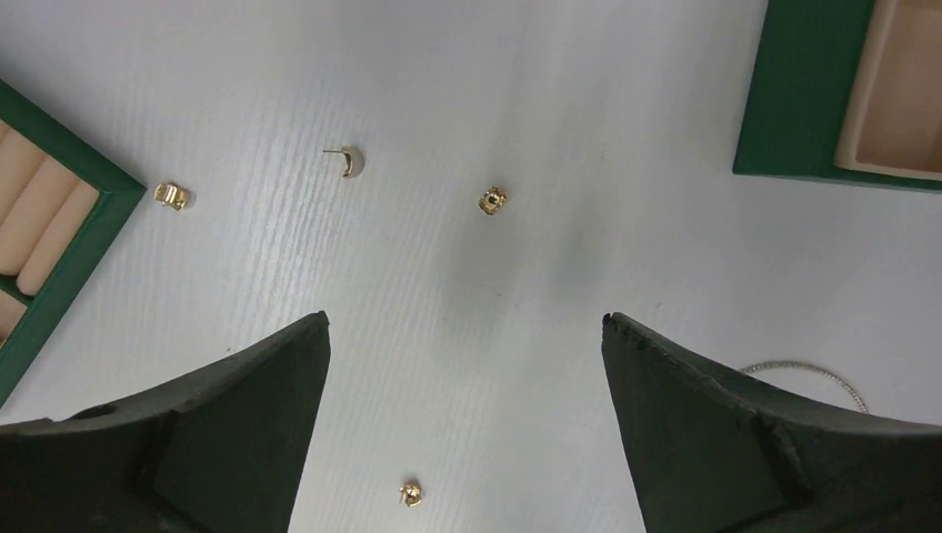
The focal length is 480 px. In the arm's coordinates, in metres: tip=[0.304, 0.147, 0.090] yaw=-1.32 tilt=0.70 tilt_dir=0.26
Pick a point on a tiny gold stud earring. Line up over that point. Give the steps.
Tiny gold stud earring: at (351, 154)
Where the gripper would land: (466, 272)
Gap right in the image ≈ -0.051 m
Gap up in the image ≈ 0.054 m
Image right, in the arm's axes = (cos(yaw), sin(yaw)) = (cos(-1.32), sin(-1.32)) = (0.248, -0.969)
Image up, in the arm's axes = (-sin(yaw), cos(yaw)) = (0.969, 0.248)
Move = gap right × image right + gap up × image up = -0.051 × (0.248, -0.969) + 0.054 × (0.969, 0.248) = (0.040, 0.063) m
Target = tip + move = (0.304, 0.147) + (0.040, 0.063) = (0.344, 0.210) m
Length of the move = √(0.040² + 0.063²) = 0.075 m
Already lined up (within 0.02 m)? 0.075 ≥ 0.02, so no
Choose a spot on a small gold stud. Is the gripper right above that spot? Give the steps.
Small gold stud: at (171, 194)
Where the gripper would land: (466, 272)
Gap right in the image ≈ -0.135 m
Gap up in the image ≈ 0.037 m
Image right, in the arm's axes = (cos(yaw), sin(yaw)) = (cos(-1.32), sin(-1.32)) = (0.248, -0.969)
Image up, in the arm's axes = (-sin(yaw), cos(yaw)) = (0.969, 0.248)
Move = gap right × image right + gap up × image up = -0.135 × (0.248, -0.969) + 0.037 × (0.969, 0.248) = (0.002, 0.140) m
Target = tip + move = (0.304, 0.147) + (0.002, 0.140) = (0.306, 0.287) m
Length of the move = √(0.002² + 0.140²) = 0.140 m
Lined up (within 0.02 m)? 0.140 ≥ 0.02, so no
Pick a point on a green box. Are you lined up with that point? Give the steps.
Green box: at (24, 117)
Where the gripper would land: (466, 272)
Gap right in the image ≈ -0.186 m
Gap up in the image ≈ 0.069 m
Image right, in the arm's axes = (cos(yaw), sin(yaw)) = (cos(-1.32), sin(-1.32)) = (0.248, -0.969)
Image up, in the arm's axes = (-sin(yaw), cos(yaw)) = (0.969, 0.248)
Move = gap right × image right + gap up × image up = -0.186 × (0.248, -0.969) + 0.069 × (0.969, 0.248) = (0.021, 0.197) m
Target = tip + move = (0.304, 0.147) + (0.021, 0.197) = (0.325, 0.344) m
Length of the move = √(0.021² + 0.197²) = 0.198 m
Lined up (within 0.02 m)? 0.198 ≥ 0.02, so no
